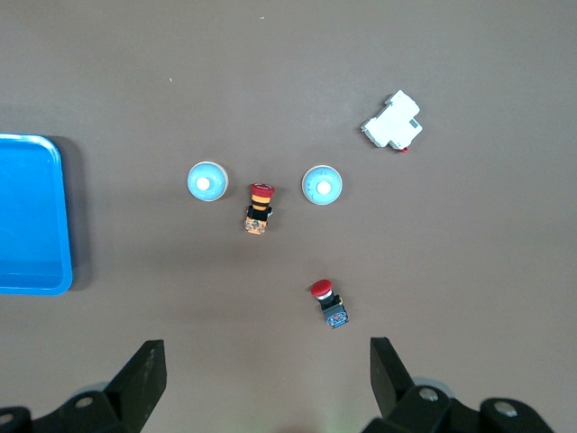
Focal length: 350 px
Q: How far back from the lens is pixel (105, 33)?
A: 20.6 inches.
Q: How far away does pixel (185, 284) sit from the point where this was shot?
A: 24.0 inches.
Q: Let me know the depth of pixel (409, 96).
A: 21.3 inches.
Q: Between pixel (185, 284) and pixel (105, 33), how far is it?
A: 16.4 inches.
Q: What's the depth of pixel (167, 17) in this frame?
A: 20.4 inches.
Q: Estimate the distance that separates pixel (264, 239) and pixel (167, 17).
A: 14.7 inches.
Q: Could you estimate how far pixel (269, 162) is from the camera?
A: 22.2 inches.
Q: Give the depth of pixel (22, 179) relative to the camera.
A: 22.4 inches.
